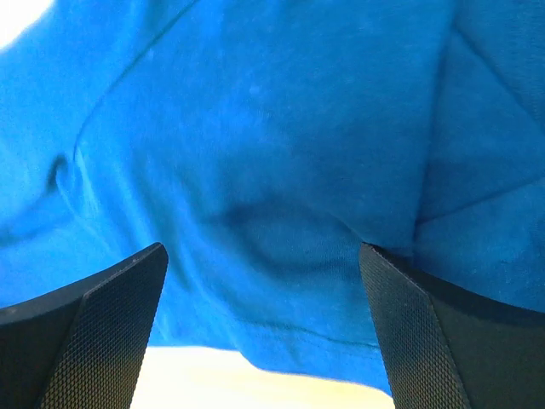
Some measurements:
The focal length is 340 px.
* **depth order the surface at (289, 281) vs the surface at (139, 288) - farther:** The surface at (289, 281).
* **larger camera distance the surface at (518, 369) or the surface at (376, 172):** The surface at (376, 172).
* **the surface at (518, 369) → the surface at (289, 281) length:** 118mm.
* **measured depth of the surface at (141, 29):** 139mm.
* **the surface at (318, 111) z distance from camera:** 126mm.
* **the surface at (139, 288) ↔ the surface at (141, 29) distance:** 106mm.
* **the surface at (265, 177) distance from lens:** 145mm.
